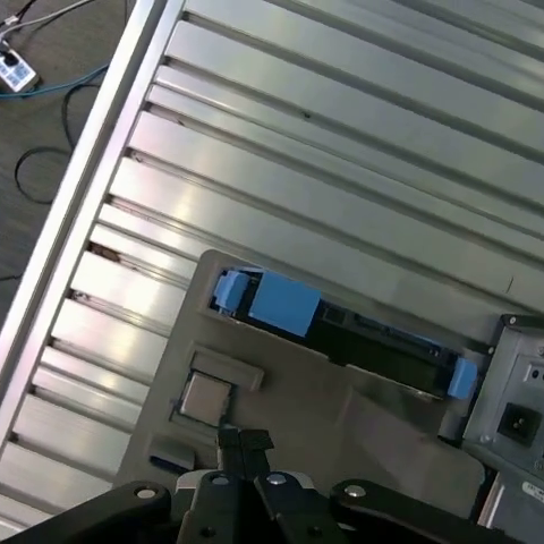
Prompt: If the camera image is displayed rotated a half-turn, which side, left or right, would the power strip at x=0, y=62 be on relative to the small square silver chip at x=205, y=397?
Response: right

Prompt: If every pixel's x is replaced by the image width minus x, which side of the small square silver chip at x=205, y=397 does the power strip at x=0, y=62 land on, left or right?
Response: right

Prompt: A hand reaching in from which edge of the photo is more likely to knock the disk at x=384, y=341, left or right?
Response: right

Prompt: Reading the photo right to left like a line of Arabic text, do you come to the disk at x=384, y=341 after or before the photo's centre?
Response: before

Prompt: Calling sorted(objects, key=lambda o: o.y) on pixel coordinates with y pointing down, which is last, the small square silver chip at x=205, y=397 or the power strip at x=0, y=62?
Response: the small square silver chip

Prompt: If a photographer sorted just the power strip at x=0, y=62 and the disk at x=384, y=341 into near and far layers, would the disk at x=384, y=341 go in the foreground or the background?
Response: the foreground

